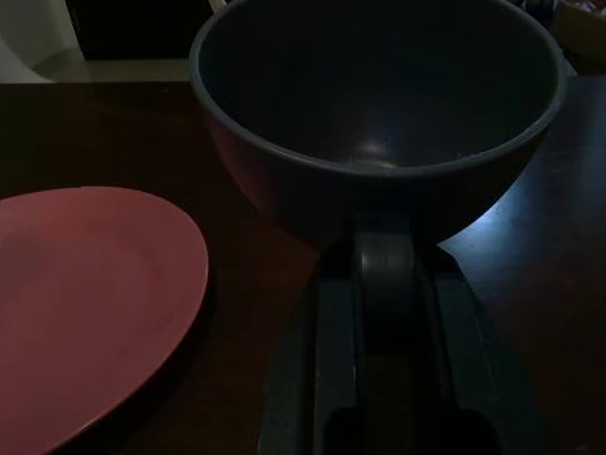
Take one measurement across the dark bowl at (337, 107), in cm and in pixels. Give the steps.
Real span: about 7.6 cm
Edges: (205, 113), (562, 98)
Span in pixels = sqrt((562 - 205)^2 + (113 - 98)^2) = 357 px
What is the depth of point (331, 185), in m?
0.096
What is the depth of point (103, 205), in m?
0.306
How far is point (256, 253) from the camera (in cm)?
27.2
